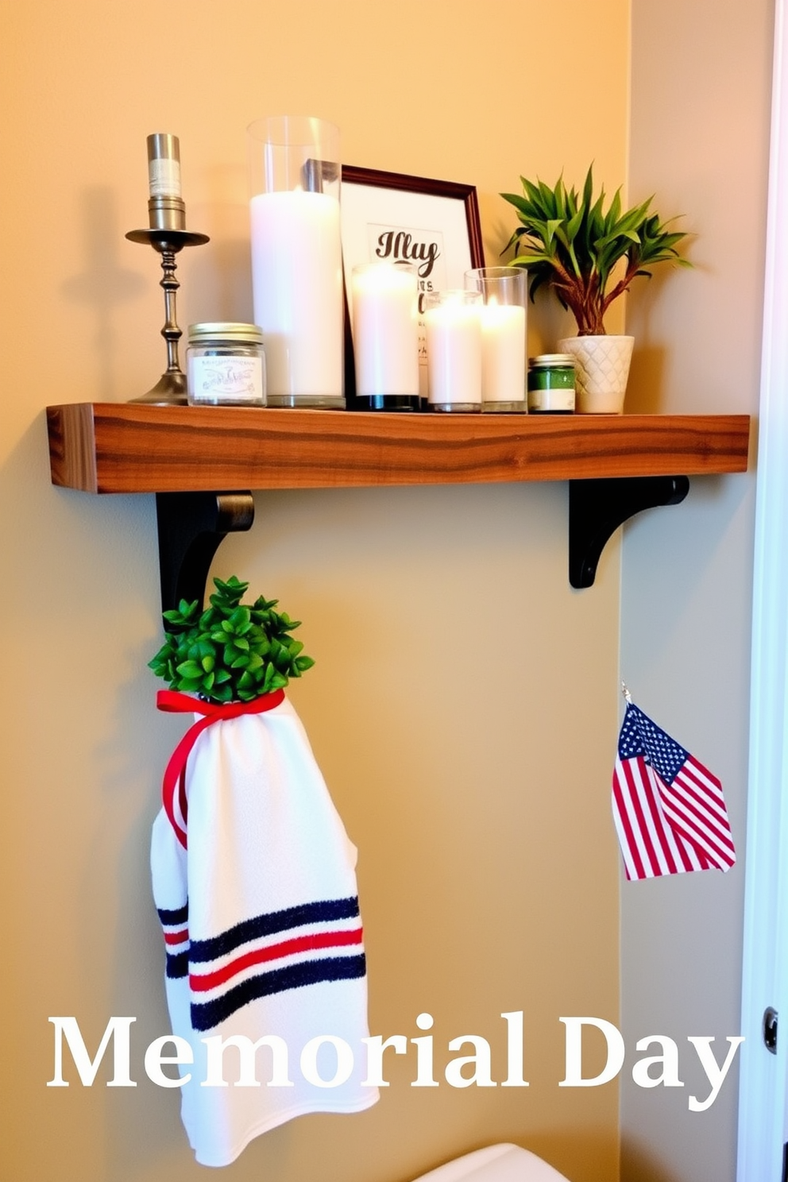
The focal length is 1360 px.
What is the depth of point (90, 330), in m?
1.14
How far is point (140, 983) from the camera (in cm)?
122.8
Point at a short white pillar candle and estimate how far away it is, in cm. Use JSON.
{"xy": [385, 330], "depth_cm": 114.8}
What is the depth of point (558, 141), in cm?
137.7
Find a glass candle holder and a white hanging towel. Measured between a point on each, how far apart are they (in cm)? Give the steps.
Glass candle holder: at (298, 258), depth ≈ 110.7 cm
White hanging towel: at (257, 928), depth ≈ 114.9 cm
Offset in the image plane ≈ 55.8 cm
Depth offset = 114.9 − 110.7 = 4.2 cm
Total distance = √(offset in the image plane² + depth offset²) = √(55.8² + 4.2²) = 56.0 cm
